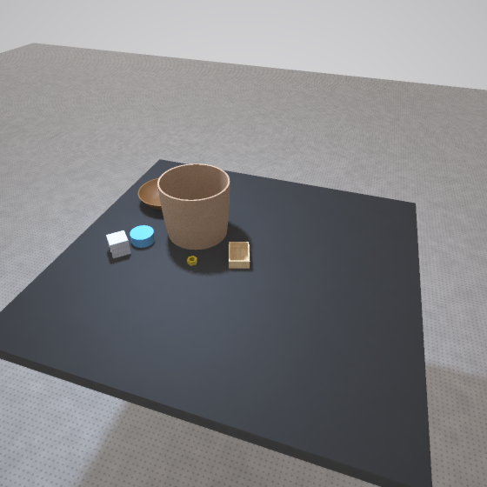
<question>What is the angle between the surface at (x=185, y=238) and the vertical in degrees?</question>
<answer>5 degrees</answer>
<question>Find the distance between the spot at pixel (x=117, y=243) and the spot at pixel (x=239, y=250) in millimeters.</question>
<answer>267 millimetres</answer>
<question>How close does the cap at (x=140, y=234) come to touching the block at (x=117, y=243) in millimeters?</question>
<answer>10 millimetres</answer>
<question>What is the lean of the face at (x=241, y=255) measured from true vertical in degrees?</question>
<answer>90 degrees</answer>
